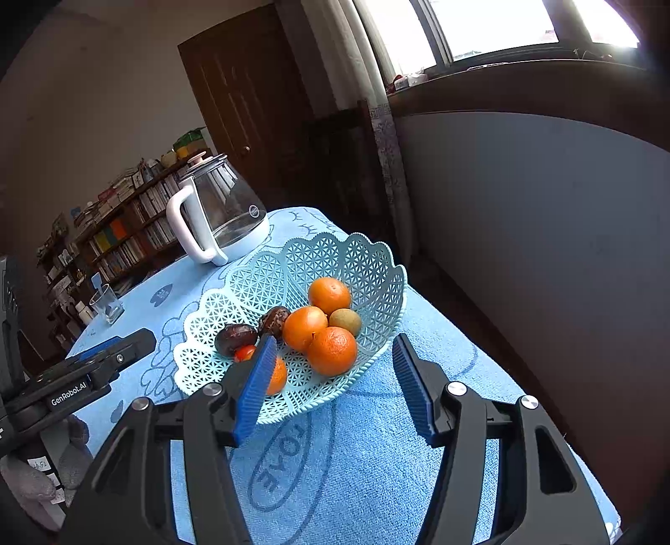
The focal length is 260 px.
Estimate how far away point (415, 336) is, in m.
0.19
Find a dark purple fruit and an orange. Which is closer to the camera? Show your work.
Dark purple fruit: at (233, 336), depth ≈ 21.3 cm
Orange: at (333, 349), depth ≈ 17.8 cm
Comparison: 17.8 < 21.3
Answer: orange
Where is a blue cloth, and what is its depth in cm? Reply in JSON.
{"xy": [347, 472], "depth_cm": 12.4}
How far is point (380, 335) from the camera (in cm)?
19.0
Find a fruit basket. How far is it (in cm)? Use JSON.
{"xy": [271, 281], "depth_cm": 29.7}
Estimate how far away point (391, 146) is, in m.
1.00
